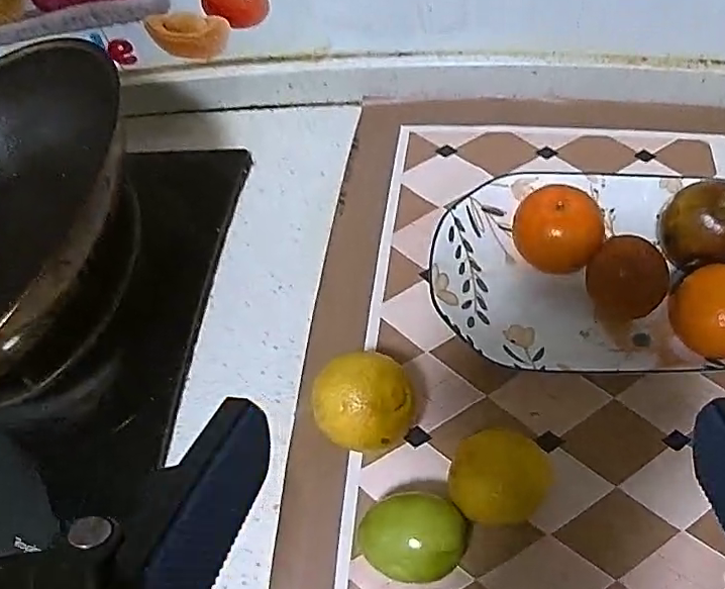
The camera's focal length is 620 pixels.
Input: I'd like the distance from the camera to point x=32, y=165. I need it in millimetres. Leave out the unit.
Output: 477
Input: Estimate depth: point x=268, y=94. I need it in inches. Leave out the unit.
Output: 21.9
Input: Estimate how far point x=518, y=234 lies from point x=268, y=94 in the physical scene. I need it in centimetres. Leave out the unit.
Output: 28.9
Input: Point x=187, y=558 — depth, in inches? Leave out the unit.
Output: 3.3
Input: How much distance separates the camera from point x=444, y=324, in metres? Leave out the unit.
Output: 0.426
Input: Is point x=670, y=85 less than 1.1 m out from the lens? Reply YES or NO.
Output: YES
